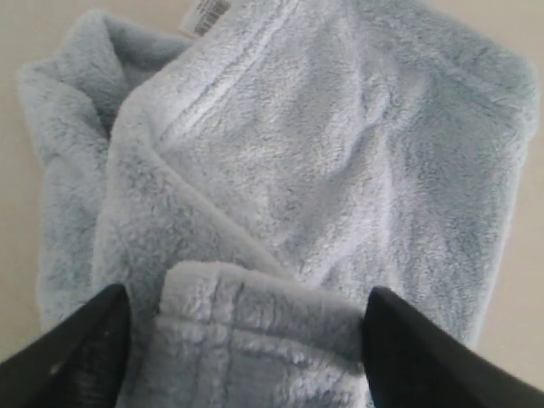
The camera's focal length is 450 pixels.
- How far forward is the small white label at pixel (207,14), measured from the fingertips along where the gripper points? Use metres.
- approximately 0.129 metres
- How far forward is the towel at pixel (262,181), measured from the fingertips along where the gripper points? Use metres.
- approximately 0.087 metres
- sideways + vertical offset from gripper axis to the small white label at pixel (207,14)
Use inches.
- 0.7 inches to the left, then 3.1 inches up
